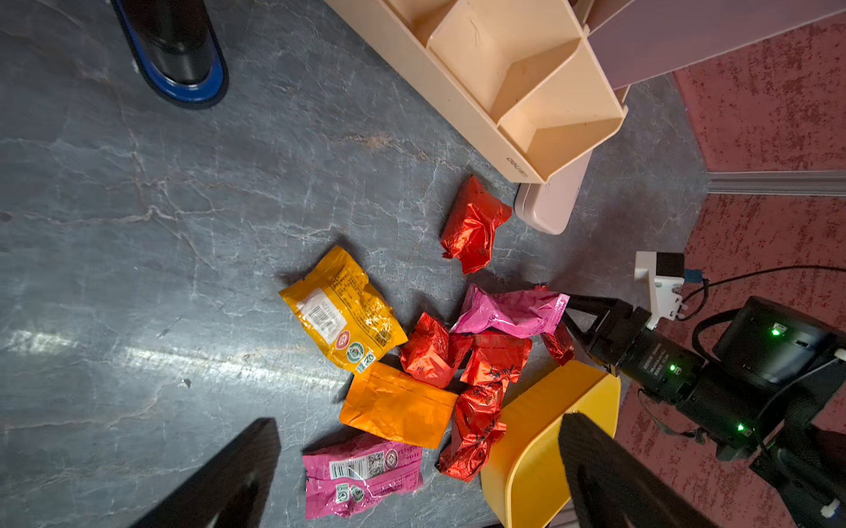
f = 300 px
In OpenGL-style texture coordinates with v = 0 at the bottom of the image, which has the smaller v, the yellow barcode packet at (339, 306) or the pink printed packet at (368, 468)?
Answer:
the pink printed packet
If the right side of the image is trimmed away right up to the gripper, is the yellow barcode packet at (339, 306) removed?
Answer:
no
